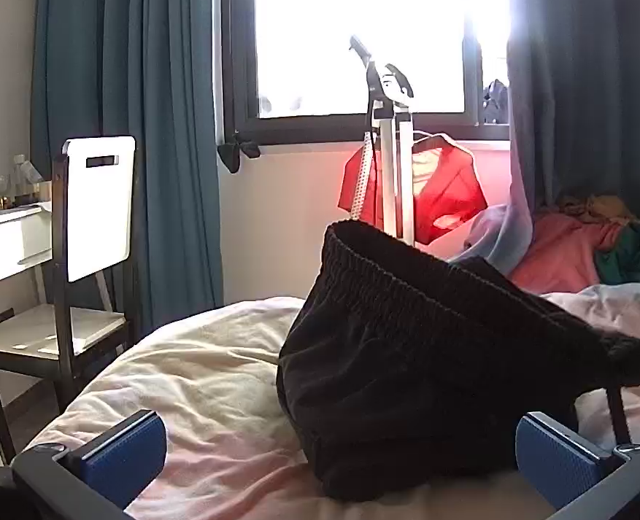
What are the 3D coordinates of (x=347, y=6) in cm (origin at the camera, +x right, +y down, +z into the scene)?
(9.2, -93.7, 185.8)

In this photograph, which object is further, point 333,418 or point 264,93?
point 264,93

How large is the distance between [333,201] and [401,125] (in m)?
0.487

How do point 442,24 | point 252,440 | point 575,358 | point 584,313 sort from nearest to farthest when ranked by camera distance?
1. point 575,358
2. point 252,440
3. point 584,313
4. point 442,24

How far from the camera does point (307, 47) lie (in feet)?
6.249

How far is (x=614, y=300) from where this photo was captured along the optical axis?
696mm

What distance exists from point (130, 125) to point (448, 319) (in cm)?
171.7

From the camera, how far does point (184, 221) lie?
1.848m

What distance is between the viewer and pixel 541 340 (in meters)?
0.379

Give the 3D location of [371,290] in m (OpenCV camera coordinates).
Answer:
(0.043, 0.025, 0.449)

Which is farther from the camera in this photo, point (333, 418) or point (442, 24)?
point (442, 24)

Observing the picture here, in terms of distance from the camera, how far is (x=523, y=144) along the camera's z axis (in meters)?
1.490

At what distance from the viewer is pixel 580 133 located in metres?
1.597

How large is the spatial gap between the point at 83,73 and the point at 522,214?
5.252ft

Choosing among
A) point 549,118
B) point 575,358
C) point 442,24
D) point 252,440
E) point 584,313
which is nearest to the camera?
point 575,358

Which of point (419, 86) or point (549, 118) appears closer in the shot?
point (549, 118)

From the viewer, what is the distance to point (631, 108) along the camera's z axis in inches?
61.96

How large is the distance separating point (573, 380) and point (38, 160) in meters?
2.038

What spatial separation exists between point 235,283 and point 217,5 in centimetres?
102.3

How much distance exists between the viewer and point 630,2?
1482mm

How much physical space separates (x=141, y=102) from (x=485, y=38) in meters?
1.246

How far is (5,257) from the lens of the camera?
4.202 feet

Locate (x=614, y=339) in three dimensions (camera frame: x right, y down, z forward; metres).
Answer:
(0.241, 0.064, 0.398)
